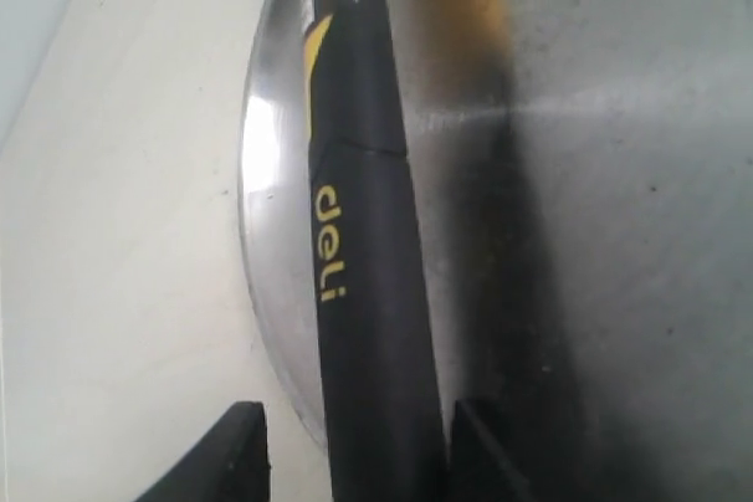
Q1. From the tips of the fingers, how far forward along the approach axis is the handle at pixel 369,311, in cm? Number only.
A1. 0.7

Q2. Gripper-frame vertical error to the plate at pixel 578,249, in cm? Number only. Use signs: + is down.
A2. -3.4

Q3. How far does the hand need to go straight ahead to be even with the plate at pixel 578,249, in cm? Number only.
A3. 2.2

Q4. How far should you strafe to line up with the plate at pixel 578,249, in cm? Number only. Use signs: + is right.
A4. 4.6

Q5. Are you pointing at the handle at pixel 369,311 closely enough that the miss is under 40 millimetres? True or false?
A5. True.

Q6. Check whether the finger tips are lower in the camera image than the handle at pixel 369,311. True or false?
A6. True.

